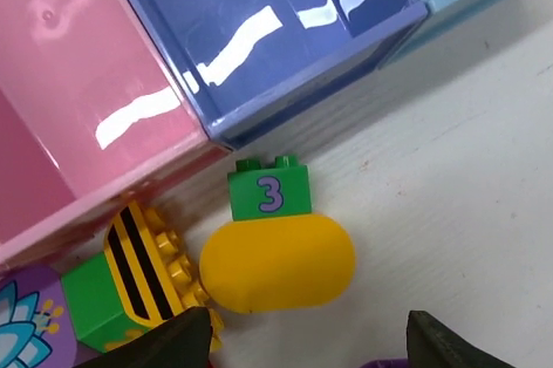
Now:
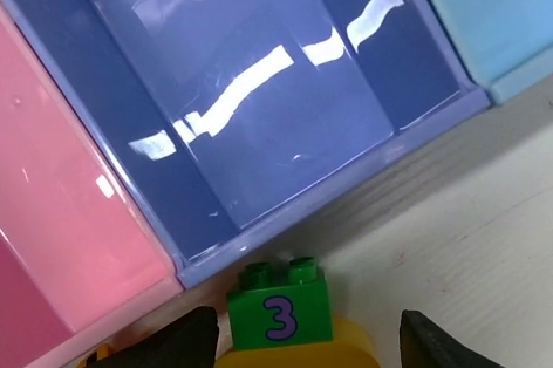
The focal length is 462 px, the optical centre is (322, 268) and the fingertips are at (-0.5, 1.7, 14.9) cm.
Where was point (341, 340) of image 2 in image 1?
[318, 213]
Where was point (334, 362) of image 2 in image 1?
[312, 231]
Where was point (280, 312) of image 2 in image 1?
[270, 189]
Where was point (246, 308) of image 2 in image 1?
[243, 186]
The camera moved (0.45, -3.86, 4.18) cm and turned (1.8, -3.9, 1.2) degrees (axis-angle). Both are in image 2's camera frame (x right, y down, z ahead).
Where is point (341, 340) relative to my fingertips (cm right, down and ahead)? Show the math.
Match in image 1: (318, 213)
Lens distortion: small
Without the rotation = (318, 213) rotated by (-1.8, 3.9, -1.2) degrees = (348, 227)
Disparity in y = 227 - 340 = -113 px
Pixels from centre = 227 - 268 = -41 px
Depth = (focal length * move down - pixels from centre * move ahead) / disparity = (462 * (-3.86) - (-41) * 4.18) / (-113) = (-1783.32 - (-171.38)) / (-113) = -1611.94 / (-113) = 14.3 cm
Right of the camera = (x - centre x) * depth / focal length = (341 - 322) * 14.3 / 462 = 0.6 cm
Down from the camera = (y - centre y) * depth / focal length = (340 - 268) * 14.3 / 462 = 2.2 cm
Offset = (right, down, depth) - fingertips = (0.6, 2.2, 14.3) - (-0.5, 1.7, 14.9) = (1.1, 0.5, -0.6) cm
Would closing now pinch that exact spot? yes
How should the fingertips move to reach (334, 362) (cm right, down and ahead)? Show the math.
Match in image 1: (312, 231)
Lens distortion: small
Without the rotation = (312, 231) rotated by (-1.8, 3.9, -1.2) degrees = (343, 245)
Disparity in y = 245 - 362 = -117 px
Pixels from centre = 245 - 268 = -23 px
Depth = (focal length * move down - pixels from centre * move ahead) / disparity = (462 * (-3.86) - (-23) * 4.18) / (-117) = (-1783.32 - (-96.14)) / (-117) = -1687.18 / (-117) = 14.4 cm
Right of the camera = (x - centre x) * depth / focal length = (334 - 322) * 14.4 / 462 = 0.4 cm
Down from the camera = (y - centre y) * depth / focal length = (362 - 268) * 14.4 / 462 = 2.9 cm
Offset = (right, down, depth) - fingertips = (0.4, 2.9, 14.4) - (-0.5, 1.7, 14.9) = (0.9, 1.2, -0.5) cm
Would closing now pinch that exact spot? yes
